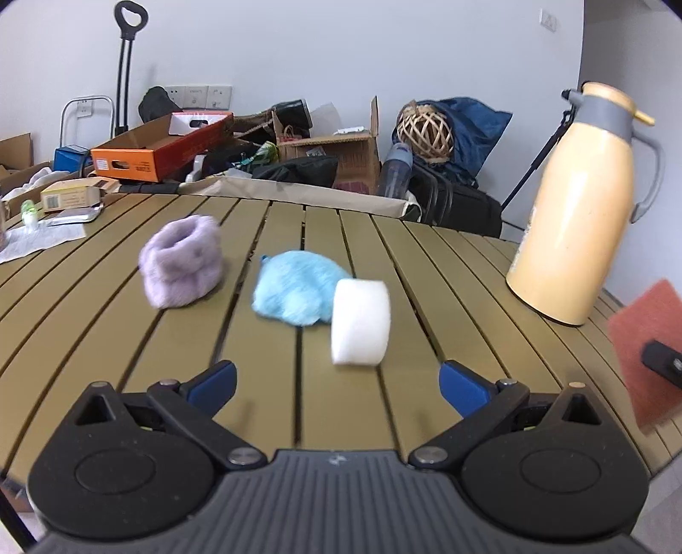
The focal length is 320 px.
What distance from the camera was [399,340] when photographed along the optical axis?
0.269 metres

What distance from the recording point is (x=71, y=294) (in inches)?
9.17

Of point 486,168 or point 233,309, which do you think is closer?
point 233,309

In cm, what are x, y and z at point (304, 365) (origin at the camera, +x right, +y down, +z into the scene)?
(-2.5, 5.8, 22.5)

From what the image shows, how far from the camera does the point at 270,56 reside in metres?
0.857

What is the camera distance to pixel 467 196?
77.0 cm

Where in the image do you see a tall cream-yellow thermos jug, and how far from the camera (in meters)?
[584,209], 0.283 meters

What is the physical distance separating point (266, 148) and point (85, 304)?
59.5cm

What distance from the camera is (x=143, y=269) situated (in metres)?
0.237

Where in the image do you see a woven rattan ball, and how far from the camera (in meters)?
(424,130), 0.888 meters

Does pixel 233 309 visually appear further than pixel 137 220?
No

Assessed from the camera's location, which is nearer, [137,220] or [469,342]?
[469,342]

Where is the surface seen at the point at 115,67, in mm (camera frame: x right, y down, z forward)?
(-844, -820, 759)

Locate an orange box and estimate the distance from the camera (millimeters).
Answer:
(158, 151), 524 millimeters

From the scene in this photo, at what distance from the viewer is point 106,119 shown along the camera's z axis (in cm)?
85.0

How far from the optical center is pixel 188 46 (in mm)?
789

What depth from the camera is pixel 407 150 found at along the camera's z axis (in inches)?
28.88

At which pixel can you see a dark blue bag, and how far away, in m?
[473,128], 0.857 m

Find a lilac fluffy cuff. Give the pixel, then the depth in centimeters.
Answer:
(183, 262), 23.9 centimeters

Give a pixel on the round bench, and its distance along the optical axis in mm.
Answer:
(107, 324), 214 mm

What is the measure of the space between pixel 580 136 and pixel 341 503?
1.416 feet

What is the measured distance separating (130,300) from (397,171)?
0.626m

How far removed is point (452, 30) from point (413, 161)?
0.642 m
